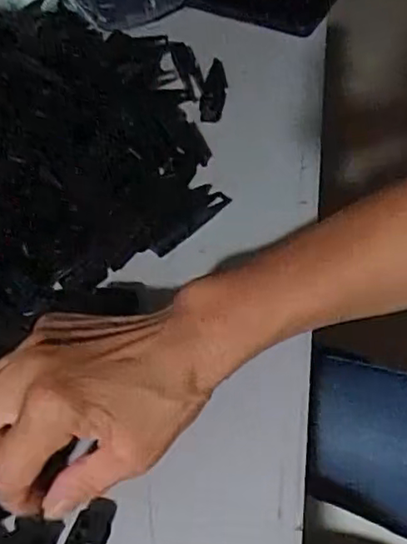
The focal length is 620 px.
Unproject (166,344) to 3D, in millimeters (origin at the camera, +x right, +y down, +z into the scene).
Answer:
(-17, 33, 283)

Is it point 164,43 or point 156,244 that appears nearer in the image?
point 156,244

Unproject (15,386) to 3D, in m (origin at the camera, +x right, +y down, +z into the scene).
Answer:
(-0.082, 0.050, 0.271)

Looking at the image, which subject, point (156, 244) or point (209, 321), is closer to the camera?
point (209, 321)

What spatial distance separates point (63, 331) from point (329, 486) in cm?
23.4

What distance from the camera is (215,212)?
0.430m

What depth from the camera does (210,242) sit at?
41.8 cm

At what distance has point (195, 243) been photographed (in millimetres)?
417

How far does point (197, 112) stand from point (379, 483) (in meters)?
0.307

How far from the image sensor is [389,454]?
0.408 metres

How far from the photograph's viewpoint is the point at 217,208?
432 mm

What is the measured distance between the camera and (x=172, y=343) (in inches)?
11.17

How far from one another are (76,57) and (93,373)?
31.5cm

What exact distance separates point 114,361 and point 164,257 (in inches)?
5.72

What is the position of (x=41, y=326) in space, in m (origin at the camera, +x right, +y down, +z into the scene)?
(-0.076, 0.026, 0.295)

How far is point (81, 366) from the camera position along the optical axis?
26.9 centimetres

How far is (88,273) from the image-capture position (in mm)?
397

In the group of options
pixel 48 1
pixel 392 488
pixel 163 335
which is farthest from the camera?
pixel 48 1

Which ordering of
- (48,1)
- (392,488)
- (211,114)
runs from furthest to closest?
(48,1) > (211,114) > (392,488)

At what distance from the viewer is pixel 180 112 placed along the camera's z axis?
0.490m

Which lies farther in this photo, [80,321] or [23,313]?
[23,313]

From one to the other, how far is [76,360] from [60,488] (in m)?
0.063

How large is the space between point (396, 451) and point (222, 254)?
17.6 cm
